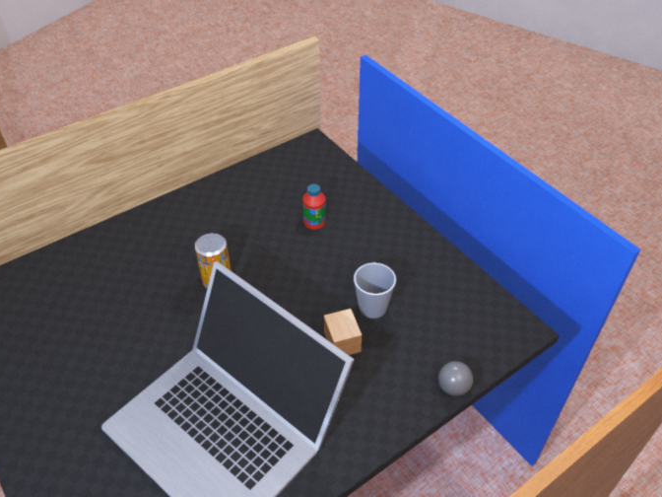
**What's the camera's distance to pixel (484, 464)?**
Its depth is about 6.8 feet.

**How far away from the viewer does the can at pixel (211, 253) sit?**
The camera is 4.6 feet from the can at pixel (211, 253).

**What depth does the camera see the laptop at pixel (235, 400) at?**
4.2 feet from the camera.

